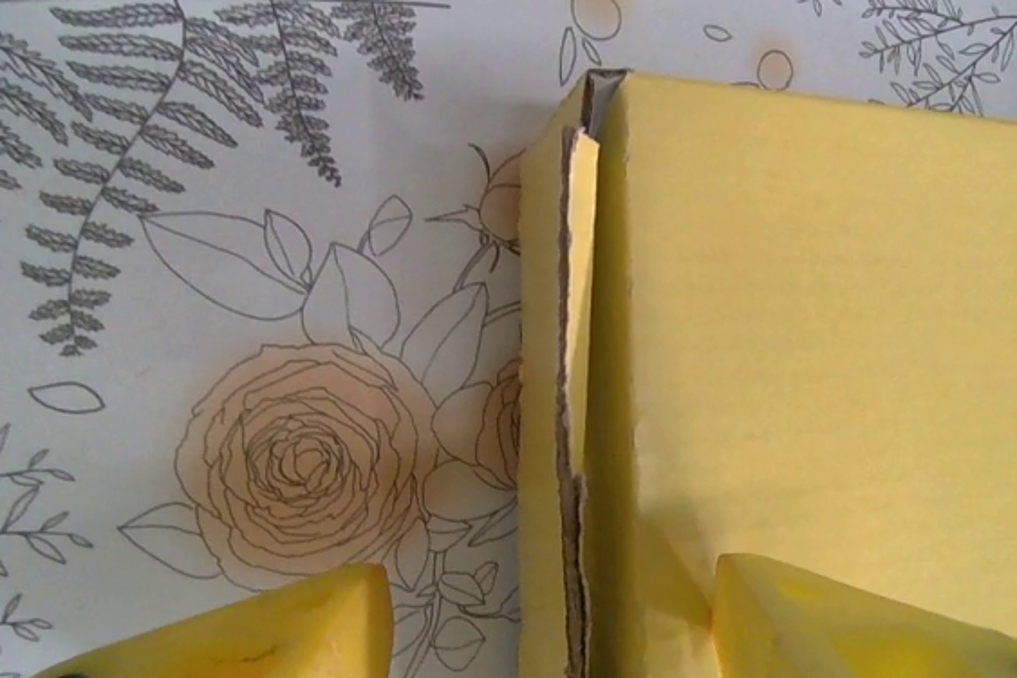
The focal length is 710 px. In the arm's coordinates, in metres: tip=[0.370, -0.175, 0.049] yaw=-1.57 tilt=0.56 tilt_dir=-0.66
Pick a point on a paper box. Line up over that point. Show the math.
Paper box: pixel (858, 355)
Going straight down, the gripper lands at: (550, 593)
Error right in the image ≈ 0.046 m
Error up in the image ≈ 0.031 m
Image right, in the arm's axes = (cos(yaw), sin(yaw)) = (cos(-1.57), sin(-1.57)) = (0.001, -1.000)
Image up, in the arm's axes = (-sin(yaw), cos(yaw)) = (1.000, 0.001)
Move = error right × image right + error up × image up = 0.046 × (0.001, -1.000) + 0.031 × (1.000, 0.001) = (0.031, -0.046) m
Target = tip + move = (0.370, -0.175) + (0.031, -0.046) = (0.401, -0.221) m
Length of the move = √(0.031² + (-0.046)²) = 0.055 m
Lined up already (within 0.02 m)? 0.055 ≥ 0.02, so no
